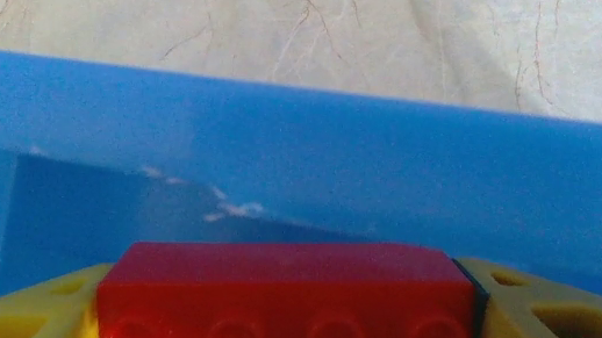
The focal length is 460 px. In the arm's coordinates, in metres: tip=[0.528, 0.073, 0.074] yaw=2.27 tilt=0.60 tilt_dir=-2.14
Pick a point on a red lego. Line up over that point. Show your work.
Red lego: pixel (200, 317)
Going straight down, the gripper lands at: (286, 287)
Gap right in the image: about -0.008 m
Gap up in the image: about 0.003 m
Image right, in the arm's axes = (cos(yaw), sin(yaw)) = (cos(2.27), sin(2.27)) = (-0.644, 0.765)
Image up, in the arm's axes = (-sin(yaw), cos(yaw)) = (-0.765, -0.644)
Move = gap right * image right + gap up * image up = -0.008 * (-0.644, 0.765) + 0.003 * (-0.765, -0.644) = (0.003, -0.008) m
Goal = tip + move = (0.528, 0.073) + (0.003, -0.008) = (0.531, 0.065) m
Distance to move = sqrt(0.003^2 + (-0.008)^2) = 0.009 m
Lined up already (within 0.02 m)? 0.009 < 0.02, so yes
